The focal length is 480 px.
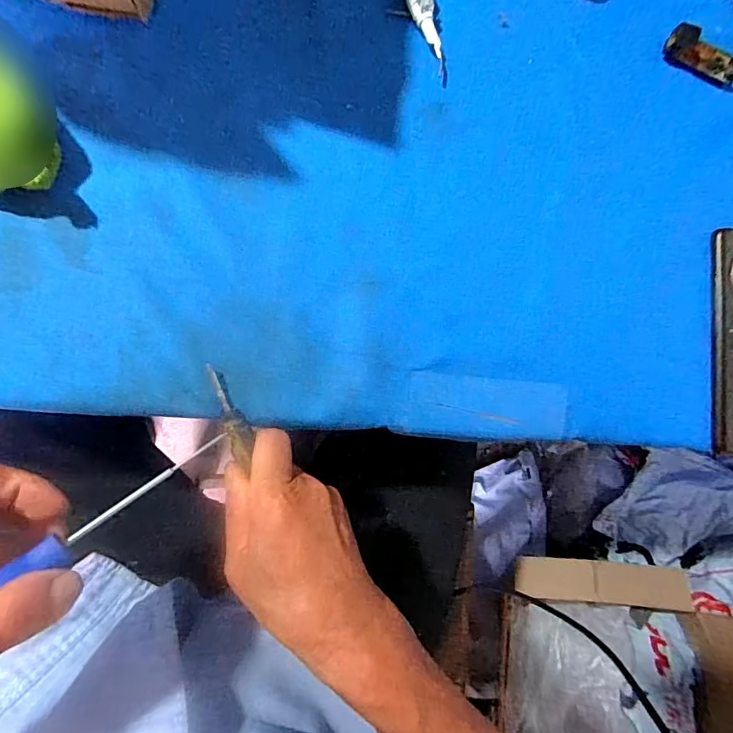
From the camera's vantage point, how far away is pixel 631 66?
360 millimetres

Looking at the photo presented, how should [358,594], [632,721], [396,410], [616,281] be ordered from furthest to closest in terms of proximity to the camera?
1. [632,721]
2. [616,281]
3. [396,410]
4. [358,594]

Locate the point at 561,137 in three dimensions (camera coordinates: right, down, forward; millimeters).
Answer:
(139, -166, 352)

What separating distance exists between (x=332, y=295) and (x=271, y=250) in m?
0.049

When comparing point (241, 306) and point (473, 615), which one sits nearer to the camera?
point (241, 306)

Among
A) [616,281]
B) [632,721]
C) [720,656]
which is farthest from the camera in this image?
[632,721]

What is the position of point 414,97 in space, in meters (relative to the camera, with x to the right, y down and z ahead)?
(0.032, -0.184, 0.328)

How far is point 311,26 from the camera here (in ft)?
1.051

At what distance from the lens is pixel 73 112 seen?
287 mm

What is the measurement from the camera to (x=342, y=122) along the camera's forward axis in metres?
0.323

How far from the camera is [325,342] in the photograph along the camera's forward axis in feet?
1.027

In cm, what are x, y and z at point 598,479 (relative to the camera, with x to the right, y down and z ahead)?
(43.1, 21.1, 92.2)

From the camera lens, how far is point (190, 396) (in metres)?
0.297

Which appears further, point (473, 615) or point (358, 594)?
point (473, 615)

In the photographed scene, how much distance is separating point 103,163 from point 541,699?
101.3cm

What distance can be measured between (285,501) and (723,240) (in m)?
0.360

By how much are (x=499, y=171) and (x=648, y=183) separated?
0.377ft

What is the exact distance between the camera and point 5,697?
338 mm

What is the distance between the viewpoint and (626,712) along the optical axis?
86.3 cm

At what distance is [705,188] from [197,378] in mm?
390

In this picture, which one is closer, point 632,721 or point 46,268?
point 46,268

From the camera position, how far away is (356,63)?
0.325m

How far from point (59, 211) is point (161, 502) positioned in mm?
260
